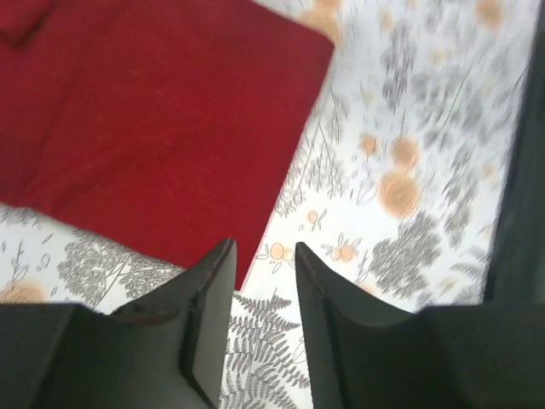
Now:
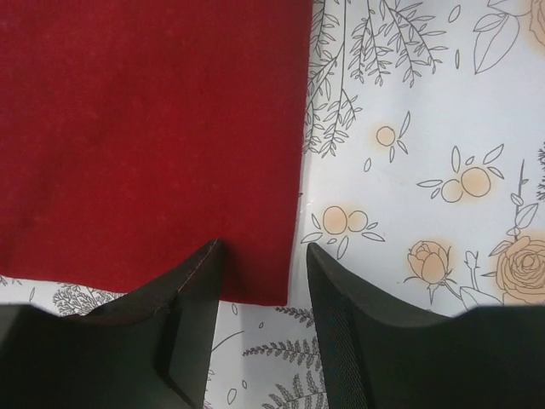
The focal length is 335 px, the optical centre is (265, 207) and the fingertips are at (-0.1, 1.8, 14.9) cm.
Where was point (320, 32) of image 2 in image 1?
[297, 155]
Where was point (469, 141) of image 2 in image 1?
[348, 231]
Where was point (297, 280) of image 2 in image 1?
[247, 279]
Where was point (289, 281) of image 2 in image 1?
[243, 278]
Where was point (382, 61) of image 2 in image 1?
[320, 180]
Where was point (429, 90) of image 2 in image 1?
[337, 202]
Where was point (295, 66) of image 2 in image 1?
[280, 165]
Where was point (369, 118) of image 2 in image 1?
[307, 205]
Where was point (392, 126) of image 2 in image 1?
[317, 213]
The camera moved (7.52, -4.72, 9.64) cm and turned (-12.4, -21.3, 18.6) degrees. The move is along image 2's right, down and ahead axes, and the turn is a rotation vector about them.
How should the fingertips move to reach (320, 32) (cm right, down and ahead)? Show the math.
In image 1: (297, 155)
Lens distortion: small
With the camera's turn undone = (297, 155) rotated by (12.4, 21.3, -18.6) degrees = (403, 36)
Shift in x = 403 - 320 = 83 px
Pixels from centre = 403 - 265 = 138 px
Depth = (focal length * move right - pixels from centre * move ahead) / shift = (335 * 7.52 - 138 * 9.64) / 83 = (2519.2 - 1330.32) / 83 = 1188.88 / 83 = 14.3 cm
Right of the camera = (x - centre x) * depth / focal length = (320 - 265) * 14.3 / 335 = 2.3 cm
Down from the camera = (y - centre y) * depth / focal length = (32 - 207) * 14.3 / 335 = -7.5 cm
From the fingertips = (right, down, depth) - fingertips = (2.3, -7.5, 14.3) - (-0.1, 1.8, 14.9) = (2.4, -9.3, -0.6) cm
Between the fingers? no
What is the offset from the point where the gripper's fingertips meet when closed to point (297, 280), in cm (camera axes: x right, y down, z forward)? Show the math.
In image 1: (247, 279)
Lens distortion: small
With the camera's turn undone = (247, 279) rotated by (12.4, 21.3, -18.6) degrees = (386, 189)
Shift in y = 189 - 280 = -91 px
Pixels from centre = 189 - 207 = -18 px
Depth = (focal length * move down - pixels from centre * move ahead) / shift = (335 * (-4.72) - (-18) * 9.64) / (-91) = (-1581.2 - (-173.52)) / (-91) = -1407.68 / (-91) = 15.5 cm
Right of the camera = (x - centre x) * depth / focal length = (297 - 265) * 15.5 / 335 = 1.5 cm
Down from the camera = (y - centre y) * depth / focal length = (280 - 207) * 15.5 / 335 = 3.4 cm
From the fingertips = (right, down, depth) - fingertips = (1.5, 3.4, 15.5) - (-0.1, 1.8, 14.9) = (1.6, 1.6, 0.6) cm
Between the fingers? maybe
